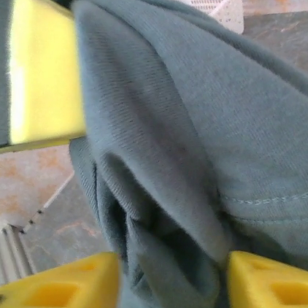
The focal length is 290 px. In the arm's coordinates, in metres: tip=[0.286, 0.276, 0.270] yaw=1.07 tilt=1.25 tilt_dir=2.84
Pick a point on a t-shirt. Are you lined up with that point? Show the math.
T-shirt: pixel (265, 152)
Where the gripper would land, going straight down: (174, 264)
Error right in the picture ≈ 0.040 m
Error up in the picture ≈ 0.015 m
Picture right, in the arm's axes = (cos(yaw), sin(yaw)) = (cos(1.07), sin(1.07)) = (0.480, 0.877)
Picture up, in the arm's axes = (-sin(yaw), cos(yaw)) = (-0.877, 0.480)
Move = error right * picture right + error up * picture up = 0.040 * (0.480, 0.877) + 0.015 * (-0.877, 0.480) = (0.006, 0.042) m
New position = tip + move = (0.286, 0.276) + (0.006, 0.042) = (0.292, 0.318) m
Length of the move = sqrt(0.006^2 + 0.042^2) = 0.042 m
Lined up (within 0.02 m)? 0.042 >= 0.02, so no
